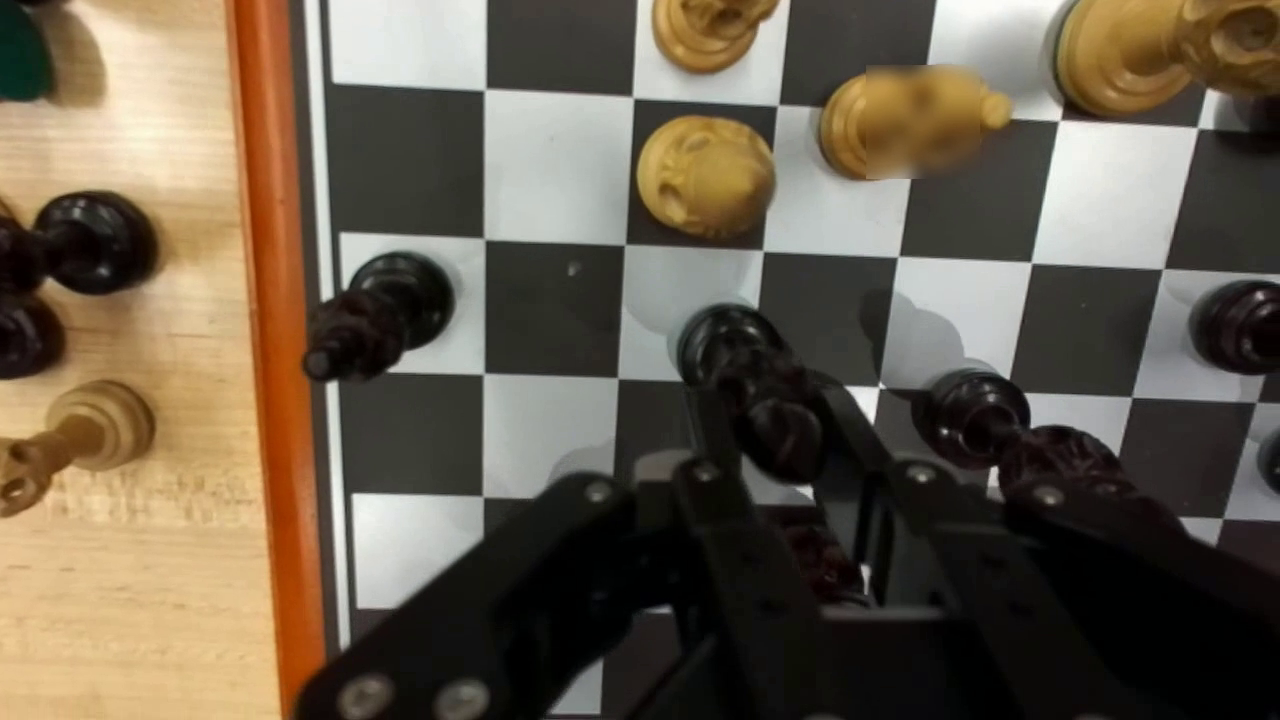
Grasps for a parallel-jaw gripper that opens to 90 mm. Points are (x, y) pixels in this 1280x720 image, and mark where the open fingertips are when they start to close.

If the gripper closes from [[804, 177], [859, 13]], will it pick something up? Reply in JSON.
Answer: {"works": false, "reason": "misses"}

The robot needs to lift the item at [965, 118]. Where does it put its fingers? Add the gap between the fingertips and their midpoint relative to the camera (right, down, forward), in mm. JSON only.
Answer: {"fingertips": [[786, 120], [1036, 124]], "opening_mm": 57, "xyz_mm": [61, -54, 164]}

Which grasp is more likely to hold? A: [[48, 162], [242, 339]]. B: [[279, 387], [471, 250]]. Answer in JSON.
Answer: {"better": "B", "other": "misses"}

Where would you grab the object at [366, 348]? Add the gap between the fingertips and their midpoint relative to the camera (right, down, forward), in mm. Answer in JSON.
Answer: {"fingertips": [[314, 417], [449, 238]], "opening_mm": 56, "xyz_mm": [-62, -7, 174]}

